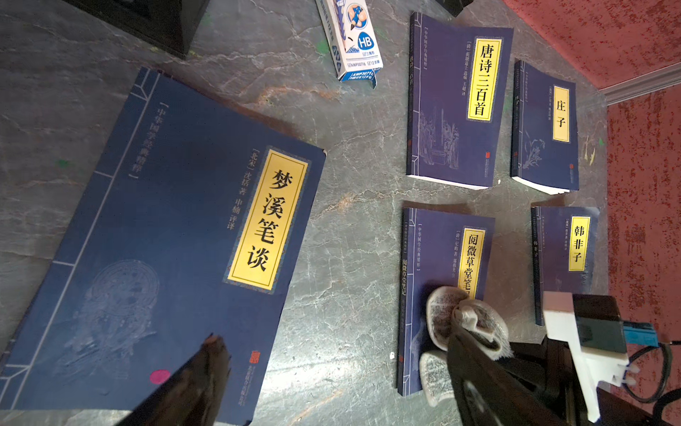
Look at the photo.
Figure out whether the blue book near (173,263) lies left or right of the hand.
Left, I think.

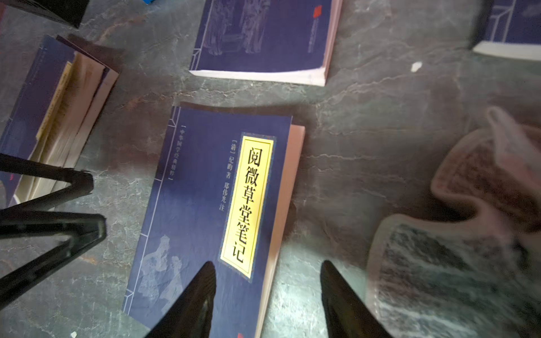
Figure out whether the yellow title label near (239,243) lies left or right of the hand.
Left, I think.

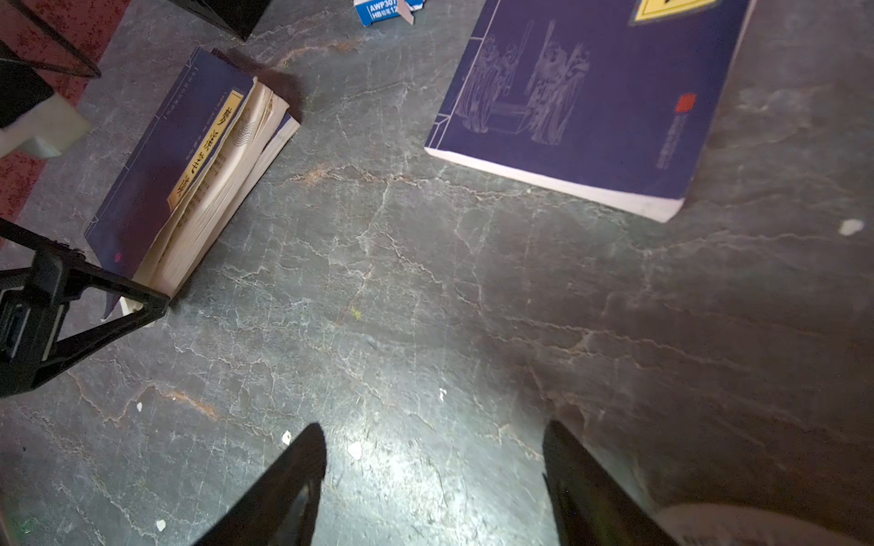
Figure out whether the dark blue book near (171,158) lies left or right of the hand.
Left, I think.

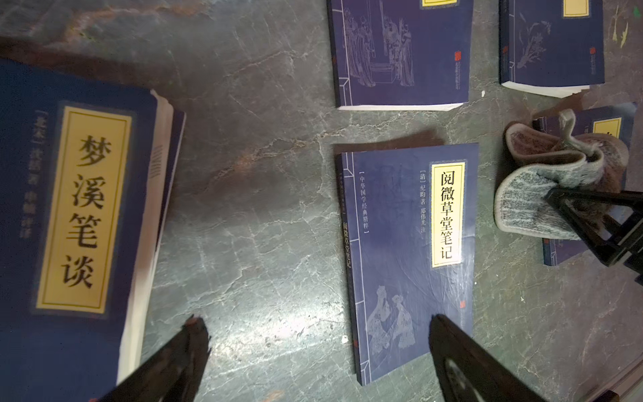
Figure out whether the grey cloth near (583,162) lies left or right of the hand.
Right, I think.

